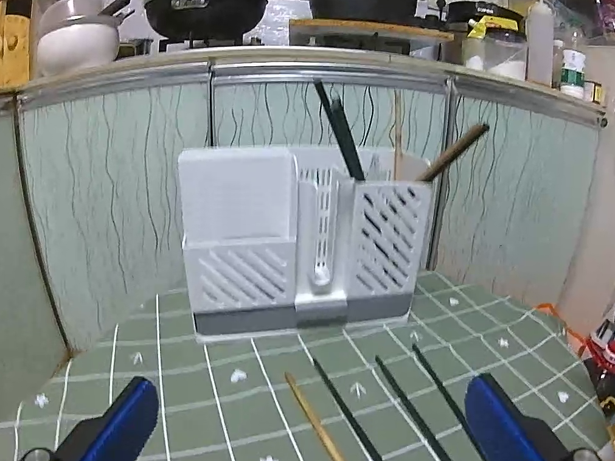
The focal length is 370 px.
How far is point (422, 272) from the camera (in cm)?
53.6
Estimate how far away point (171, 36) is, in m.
0.75
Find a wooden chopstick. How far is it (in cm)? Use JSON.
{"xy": [446, 159], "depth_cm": 31.9}
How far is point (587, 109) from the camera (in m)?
0.63
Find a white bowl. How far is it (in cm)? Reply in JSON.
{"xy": [78, 47], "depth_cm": 52.3}
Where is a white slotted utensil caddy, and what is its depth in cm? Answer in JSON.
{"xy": [287, 241], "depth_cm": 33.7}
